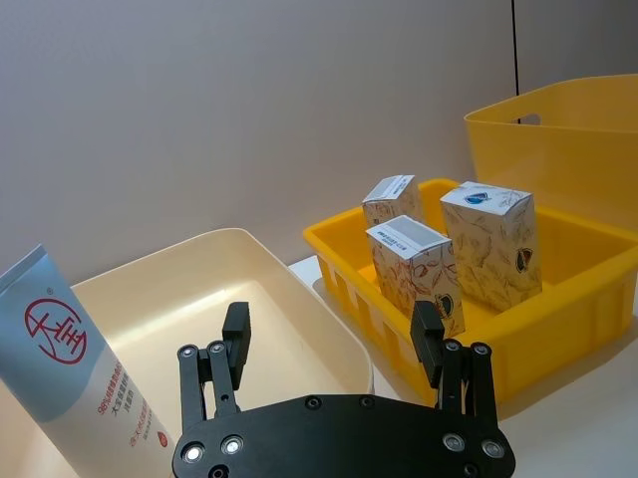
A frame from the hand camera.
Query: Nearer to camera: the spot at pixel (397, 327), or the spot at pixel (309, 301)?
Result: the spot at pixel (397, 327)
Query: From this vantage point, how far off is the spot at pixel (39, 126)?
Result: approx. 0.376 m
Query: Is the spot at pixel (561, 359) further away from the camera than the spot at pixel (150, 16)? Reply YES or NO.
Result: NO
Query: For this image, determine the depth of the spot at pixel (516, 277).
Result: approx. 0.299 m
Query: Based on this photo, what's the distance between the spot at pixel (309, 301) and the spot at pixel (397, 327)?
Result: approx. 0.076 m
